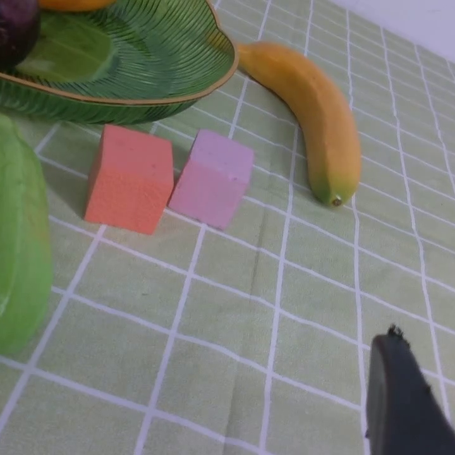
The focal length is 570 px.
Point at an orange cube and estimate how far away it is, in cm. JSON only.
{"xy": [132, 168], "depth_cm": 26.7}
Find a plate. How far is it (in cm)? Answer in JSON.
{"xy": [126, 60], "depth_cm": 40.5}
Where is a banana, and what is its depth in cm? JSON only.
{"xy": [275, 65], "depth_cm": 44.8}
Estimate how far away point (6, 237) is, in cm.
20.0
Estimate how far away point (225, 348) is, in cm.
25.8
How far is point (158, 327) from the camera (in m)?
0.253
